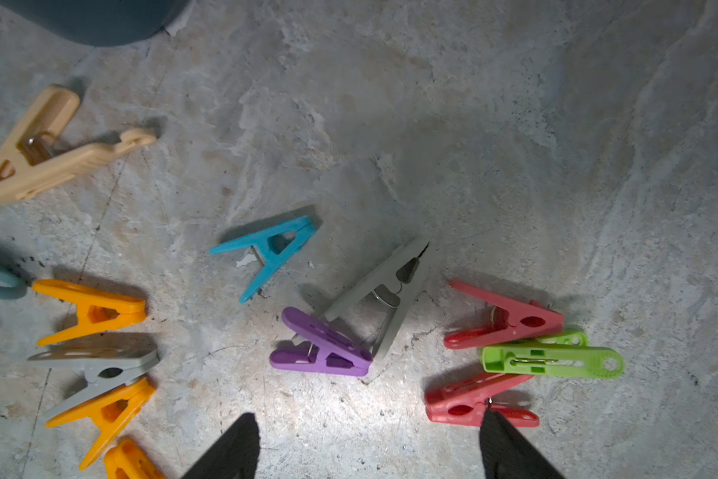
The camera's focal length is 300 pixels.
[request] From the camera's view, which way should the gripper move to get away from the grey peg at x=112, y=366: left or right?
[reply] right
[request] If this image had been mistakenly mirrored left-to-right, on which side of the grey peg at x=112, y=366 would the purple peg at x=328, y=354 appear, left or right?
[reply] left
